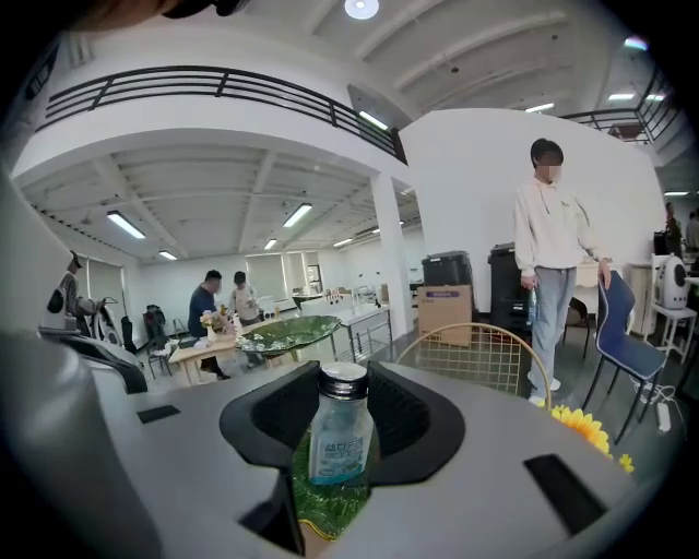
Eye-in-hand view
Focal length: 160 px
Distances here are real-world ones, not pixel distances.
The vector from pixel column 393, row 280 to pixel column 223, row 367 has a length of 3.13 metres.
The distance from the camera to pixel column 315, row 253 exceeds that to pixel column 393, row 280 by 3.66 metres.
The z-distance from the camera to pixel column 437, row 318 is 1.75 metres.
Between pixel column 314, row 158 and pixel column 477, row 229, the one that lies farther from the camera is pixel column 477, row 229.
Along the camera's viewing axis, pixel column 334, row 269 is 5.89 metres out.
